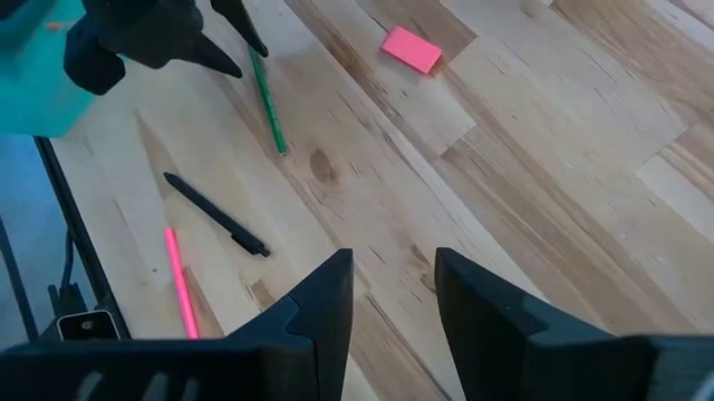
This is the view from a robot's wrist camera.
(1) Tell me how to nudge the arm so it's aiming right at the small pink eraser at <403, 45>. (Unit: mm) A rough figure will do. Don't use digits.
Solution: right by nineteen millimetres, up by seventy-one millimetres
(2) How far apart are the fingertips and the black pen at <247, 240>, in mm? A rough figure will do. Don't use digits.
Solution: two hundred twenty-one millimetres
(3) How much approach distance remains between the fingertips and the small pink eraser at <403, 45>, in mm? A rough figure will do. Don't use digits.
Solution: two hundred nine millimetres
